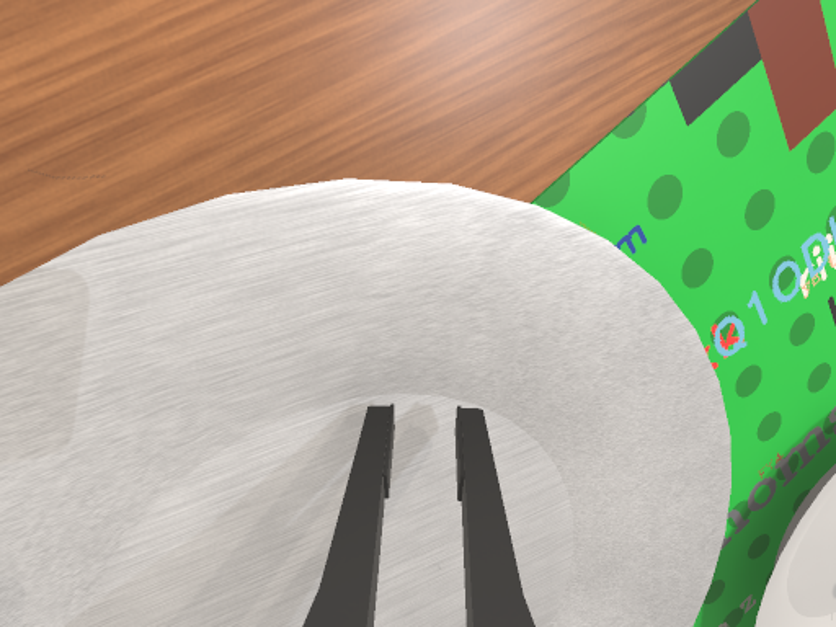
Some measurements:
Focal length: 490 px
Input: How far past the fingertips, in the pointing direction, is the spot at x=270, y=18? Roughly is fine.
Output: 0.03 meters forward.
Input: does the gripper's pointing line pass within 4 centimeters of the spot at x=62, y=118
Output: No.
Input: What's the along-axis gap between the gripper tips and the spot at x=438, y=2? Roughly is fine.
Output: The spot at x=438, y=2 is 0.05 meters ahead.
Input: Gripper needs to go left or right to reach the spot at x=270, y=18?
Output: Pretty sure it's left.
